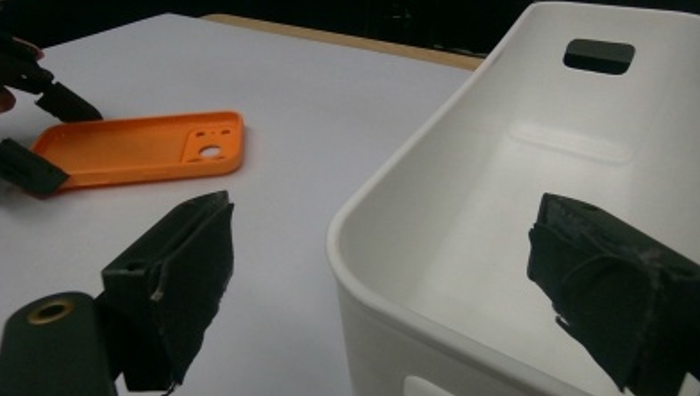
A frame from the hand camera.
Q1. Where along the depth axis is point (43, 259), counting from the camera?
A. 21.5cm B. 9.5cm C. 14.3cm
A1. A.

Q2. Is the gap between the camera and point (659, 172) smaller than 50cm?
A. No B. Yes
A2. B.

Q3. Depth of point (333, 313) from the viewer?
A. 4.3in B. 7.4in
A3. B.

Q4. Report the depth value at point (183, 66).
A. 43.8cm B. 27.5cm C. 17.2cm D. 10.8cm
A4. A.

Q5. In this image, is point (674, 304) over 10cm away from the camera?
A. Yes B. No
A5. B.

